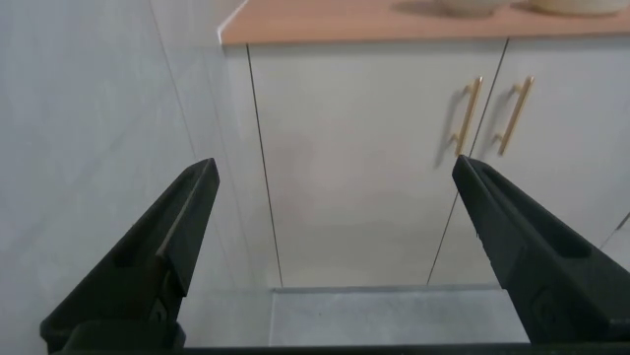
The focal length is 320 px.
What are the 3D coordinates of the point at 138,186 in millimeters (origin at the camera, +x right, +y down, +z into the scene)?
(-127, 4, 233)

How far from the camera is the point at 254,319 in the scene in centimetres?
62.4

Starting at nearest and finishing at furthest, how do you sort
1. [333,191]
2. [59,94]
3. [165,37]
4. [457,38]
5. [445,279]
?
[59,94] < [165,37] < [457,38] < [333,191] < [445,279]

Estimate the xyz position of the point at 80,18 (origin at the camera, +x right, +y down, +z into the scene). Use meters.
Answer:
(-0.128, -0.090, 0.175)

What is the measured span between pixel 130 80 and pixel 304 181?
0.400m

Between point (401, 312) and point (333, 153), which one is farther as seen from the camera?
point (401, 312)

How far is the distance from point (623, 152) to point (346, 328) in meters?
0.710

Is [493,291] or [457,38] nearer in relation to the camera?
[457,38]

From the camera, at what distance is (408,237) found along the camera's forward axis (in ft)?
2.331

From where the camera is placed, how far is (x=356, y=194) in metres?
0.628

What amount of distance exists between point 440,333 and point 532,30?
719 millimetres

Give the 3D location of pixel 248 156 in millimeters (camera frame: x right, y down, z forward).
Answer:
(-112, -43, 557)

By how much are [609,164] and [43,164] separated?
84.5cm

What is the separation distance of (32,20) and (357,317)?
2.864ft

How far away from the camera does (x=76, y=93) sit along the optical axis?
0.175 metres

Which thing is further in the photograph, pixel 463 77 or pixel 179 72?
pixel 463 77

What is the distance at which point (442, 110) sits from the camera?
0.525 meters

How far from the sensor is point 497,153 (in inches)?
22.98

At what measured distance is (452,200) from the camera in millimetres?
651

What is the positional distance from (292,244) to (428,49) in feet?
1.508

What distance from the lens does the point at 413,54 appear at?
18.22 inches

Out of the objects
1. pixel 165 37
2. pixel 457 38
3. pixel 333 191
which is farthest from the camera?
pixel 333 191

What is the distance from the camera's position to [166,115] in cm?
27.3
